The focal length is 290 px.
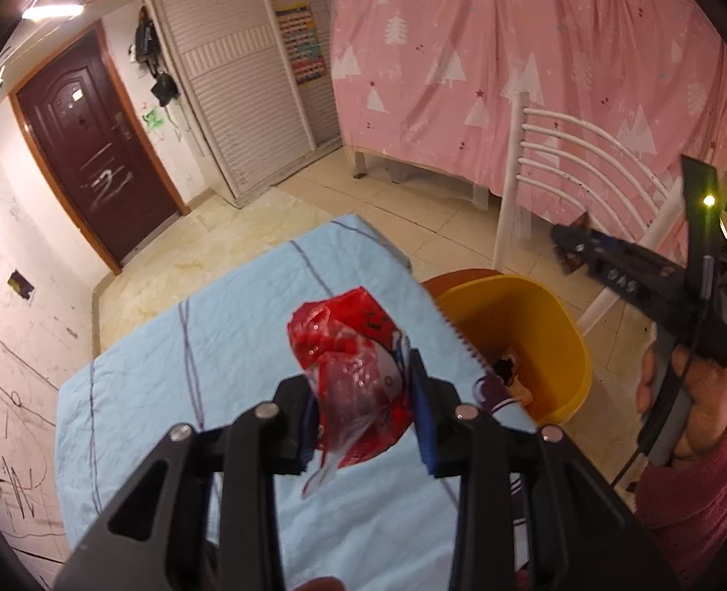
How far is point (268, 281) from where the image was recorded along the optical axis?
308mm

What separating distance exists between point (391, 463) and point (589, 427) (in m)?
0.969

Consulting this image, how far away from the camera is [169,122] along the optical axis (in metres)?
1.599

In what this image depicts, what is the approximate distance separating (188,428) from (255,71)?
2134 mm

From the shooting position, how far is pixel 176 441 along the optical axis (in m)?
0.059

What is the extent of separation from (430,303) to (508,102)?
1.133 meters

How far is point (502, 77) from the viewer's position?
830mm

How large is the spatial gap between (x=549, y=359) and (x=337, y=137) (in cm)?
236.3

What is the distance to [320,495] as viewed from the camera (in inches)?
6.49

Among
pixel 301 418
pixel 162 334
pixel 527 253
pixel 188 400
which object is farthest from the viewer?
pixel 527 253

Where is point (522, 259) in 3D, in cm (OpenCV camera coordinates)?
(72.9, -16.2, 119.1)

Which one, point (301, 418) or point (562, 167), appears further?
point (562, 167)

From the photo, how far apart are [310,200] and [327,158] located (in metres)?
0.614

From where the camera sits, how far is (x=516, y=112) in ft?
1.318

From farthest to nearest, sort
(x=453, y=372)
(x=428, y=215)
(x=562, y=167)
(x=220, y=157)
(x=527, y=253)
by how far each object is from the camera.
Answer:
(x=220, y=157) > (x=428, y=215) > (x=527, y=253) > (x=562, y=167) > (x=453, y=372)

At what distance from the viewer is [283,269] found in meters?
0.315

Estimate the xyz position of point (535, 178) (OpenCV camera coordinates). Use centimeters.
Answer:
(69.8, -47.2, 95.9)

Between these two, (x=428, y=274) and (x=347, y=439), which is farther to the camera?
(x=428, y=274)

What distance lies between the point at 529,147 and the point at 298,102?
1.918m

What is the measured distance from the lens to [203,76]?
1.190 meters

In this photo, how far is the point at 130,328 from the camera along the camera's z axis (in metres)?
1.416

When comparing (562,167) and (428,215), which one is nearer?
(562,167)

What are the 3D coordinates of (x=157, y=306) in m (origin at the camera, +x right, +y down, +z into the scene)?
(-1.283, 0.078, 1.480)
